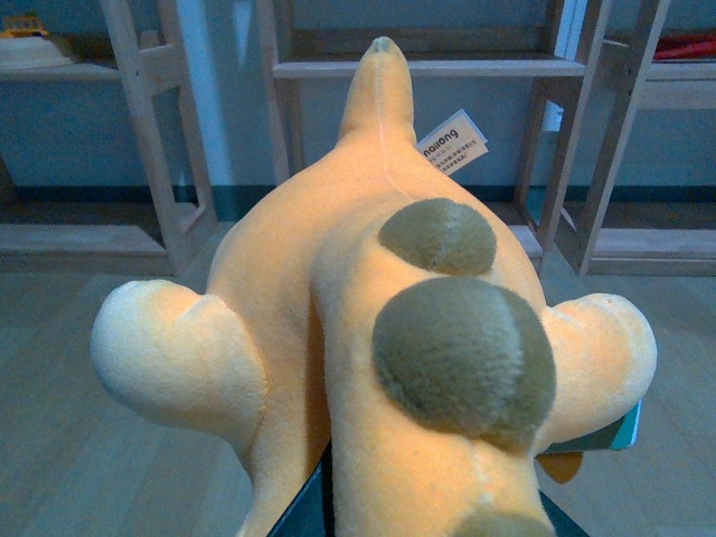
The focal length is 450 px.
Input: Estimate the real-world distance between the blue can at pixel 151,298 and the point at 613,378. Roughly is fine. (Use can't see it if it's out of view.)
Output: can't see it
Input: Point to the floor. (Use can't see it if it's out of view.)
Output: 67,471
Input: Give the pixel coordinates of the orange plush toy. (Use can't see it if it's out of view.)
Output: 337,281
